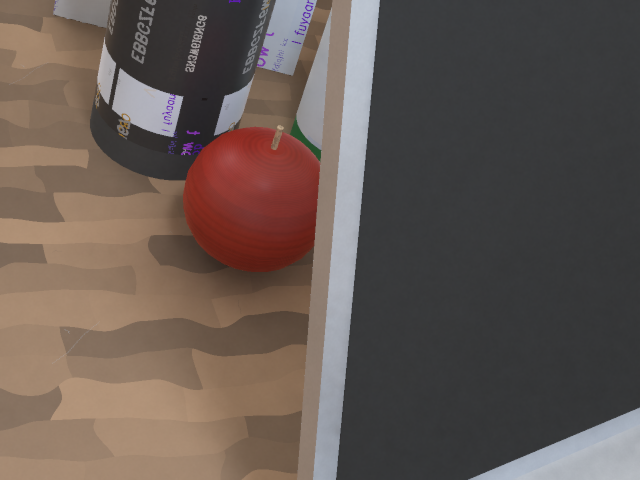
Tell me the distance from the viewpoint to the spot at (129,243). 452 mm
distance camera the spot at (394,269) 323 mm
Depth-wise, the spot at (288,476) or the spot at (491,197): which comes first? the spot at (491,197)
